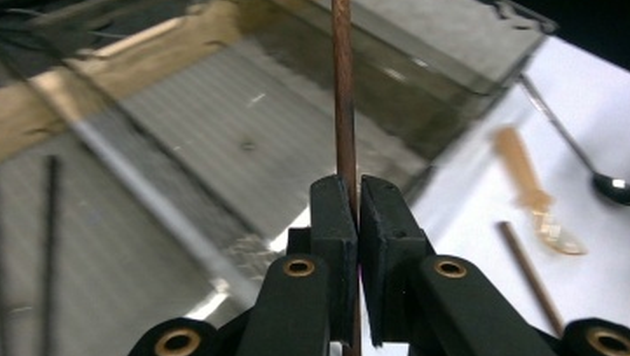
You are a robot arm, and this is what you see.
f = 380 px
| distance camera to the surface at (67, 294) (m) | 0.224 |
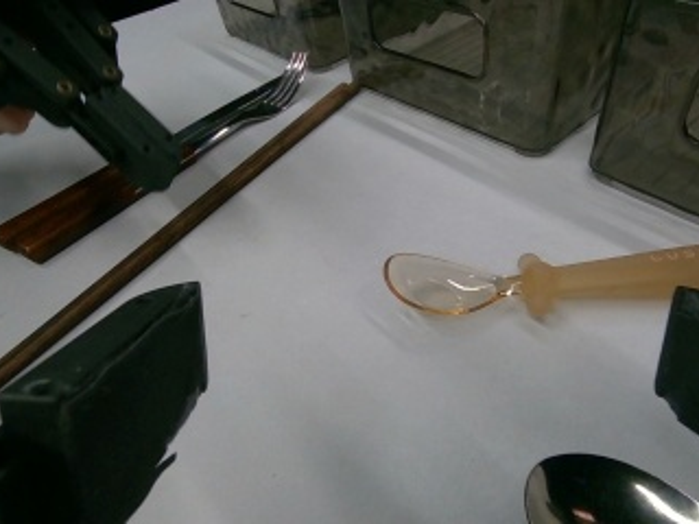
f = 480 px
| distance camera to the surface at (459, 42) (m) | 0.224 |
